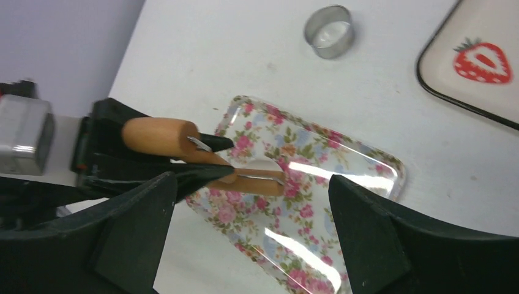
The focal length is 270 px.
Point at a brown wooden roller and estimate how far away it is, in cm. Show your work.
Pixel: (155, 136)
Edges: (159, 155), (161, 118)
Size in the image = sqrt((161 - 159)^2 + (155 - 118)^2) = 37 px
Real size ≈ 2.9 cm
Depth = focal length * real size / size in the image = 270 * 2.9 / 37 = 21.2 cm
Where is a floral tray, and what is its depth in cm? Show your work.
Pixel: (278, 228)
Edges: (262, 266), (322, 127)
Size in the image = sqrt((322 - 262)^2 + (266 - 127)^2) = 151 px
Real size ≈ 21.1 cm
Depth = focal length * real size / size in the image = 270 * 21.1 / 151 = 37.7 cm
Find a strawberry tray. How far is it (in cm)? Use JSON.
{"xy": [467, 64], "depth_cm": 31.2}
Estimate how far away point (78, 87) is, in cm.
70.4
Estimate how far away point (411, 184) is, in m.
0.313
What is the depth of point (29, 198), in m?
0.254
